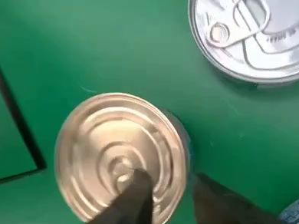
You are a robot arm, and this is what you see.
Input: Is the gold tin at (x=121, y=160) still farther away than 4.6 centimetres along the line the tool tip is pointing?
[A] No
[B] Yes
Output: A
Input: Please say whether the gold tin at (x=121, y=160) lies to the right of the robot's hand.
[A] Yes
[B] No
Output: B
